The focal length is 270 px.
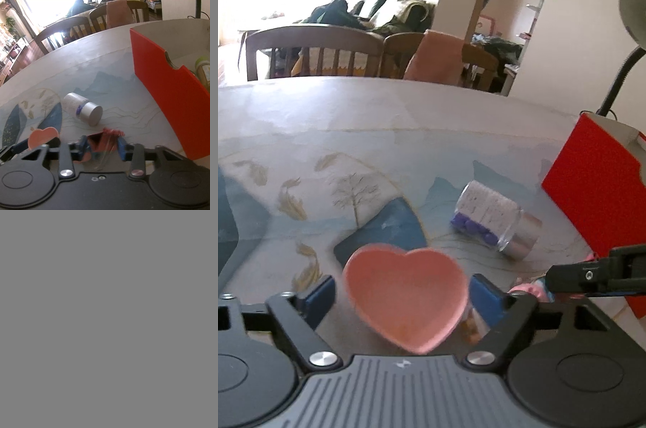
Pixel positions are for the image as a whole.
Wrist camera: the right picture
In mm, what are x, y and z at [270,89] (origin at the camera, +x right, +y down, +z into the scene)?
(-237, -189, 318)

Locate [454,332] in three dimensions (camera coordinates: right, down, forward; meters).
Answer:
(0.015, 0.074, 0.157)

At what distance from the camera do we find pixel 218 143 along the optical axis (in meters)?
0.21

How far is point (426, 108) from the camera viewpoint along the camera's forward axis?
1.241 feet

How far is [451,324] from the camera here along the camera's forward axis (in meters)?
0.13

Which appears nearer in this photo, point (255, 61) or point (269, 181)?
point (269, 181)

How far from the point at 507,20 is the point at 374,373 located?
5.19 metres

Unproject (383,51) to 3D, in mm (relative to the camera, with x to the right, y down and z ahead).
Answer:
(-142, -515, 730)

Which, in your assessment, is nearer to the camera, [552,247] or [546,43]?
[552,247]

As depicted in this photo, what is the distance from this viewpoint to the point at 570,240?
26.0cm

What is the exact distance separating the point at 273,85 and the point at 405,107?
0.697 feet

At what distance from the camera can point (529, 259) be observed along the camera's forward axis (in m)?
0.23

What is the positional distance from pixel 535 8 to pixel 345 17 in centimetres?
217.9

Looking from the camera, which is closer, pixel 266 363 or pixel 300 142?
pixel 266 363

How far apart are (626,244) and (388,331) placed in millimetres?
244

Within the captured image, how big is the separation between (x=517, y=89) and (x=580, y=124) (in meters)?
0.96

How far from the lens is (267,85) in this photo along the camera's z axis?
0.33 m

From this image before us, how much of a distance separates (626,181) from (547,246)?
0.11 metres

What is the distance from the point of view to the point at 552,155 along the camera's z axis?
394mm

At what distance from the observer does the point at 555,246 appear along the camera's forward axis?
0.809 feet

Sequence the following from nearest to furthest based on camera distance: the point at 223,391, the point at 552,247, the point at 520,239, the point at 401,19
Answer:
the point at 223,391 → the point at 520,239 → the point at 552,247 → the point at 401,19

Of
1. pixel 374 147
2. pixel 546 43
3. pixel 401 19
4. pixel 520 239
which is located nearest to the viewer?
pixel 520 239

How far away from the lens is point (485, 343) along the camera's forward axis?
6.9 centimetres
